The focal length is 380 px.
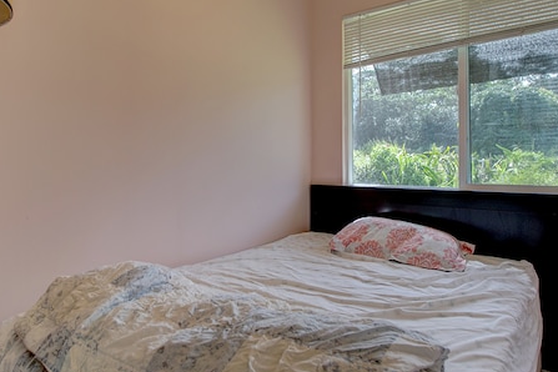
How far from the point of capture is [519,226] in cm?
217

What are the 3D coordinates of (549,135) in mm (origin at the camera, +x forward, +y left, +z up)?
(2181, -1489, 288)

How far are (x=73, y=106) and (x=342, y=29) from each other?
6.84 ft

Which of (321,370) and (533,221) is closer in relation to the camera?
(321,370)

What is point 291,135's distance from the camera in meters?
2.75

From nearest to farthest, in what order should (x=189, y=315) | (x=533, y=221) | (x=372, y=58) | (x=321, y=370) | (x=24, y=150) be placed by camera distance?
(x=321, y=370) → (x=189, y=315) → (x=24, y=150) → (x=533, y=221) → (x=372, y=58)

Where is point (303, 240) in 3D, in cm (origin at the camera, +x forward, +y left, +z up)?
(254, -16, -35)

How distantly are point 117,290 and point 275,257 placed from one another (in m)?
1.10

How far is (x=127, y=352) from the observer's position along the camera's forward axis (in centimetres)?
87

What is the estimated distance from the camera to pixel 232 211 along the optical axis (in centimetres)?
225

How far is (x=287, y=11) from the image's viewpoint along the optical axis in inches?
105

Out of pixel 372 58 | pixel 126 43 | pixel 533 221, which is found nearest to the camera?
pixel 126 43

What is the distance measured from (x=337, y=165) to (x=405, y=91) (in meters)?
0.70

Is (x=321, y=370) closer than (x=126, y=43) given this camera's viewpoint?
Yes

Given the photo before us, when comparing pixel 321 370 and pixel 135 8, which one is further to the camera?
pixel 135 8

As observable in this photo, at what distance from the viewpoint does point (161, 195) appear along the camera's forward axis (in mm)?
1807

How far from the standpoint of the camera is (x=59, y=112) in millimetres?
1392

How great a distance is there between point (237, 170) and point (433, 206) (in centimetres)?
124

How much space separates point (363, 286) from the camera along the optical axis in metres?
1.69

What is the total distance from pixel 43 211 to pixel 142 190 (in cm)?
44

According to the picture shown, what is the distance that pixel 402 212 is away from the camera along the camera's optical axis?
8.30 ft

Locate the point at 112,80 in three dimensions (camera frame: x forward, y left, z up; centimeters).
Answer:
(156, 73, 46)

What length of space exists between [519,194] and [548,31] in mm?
917
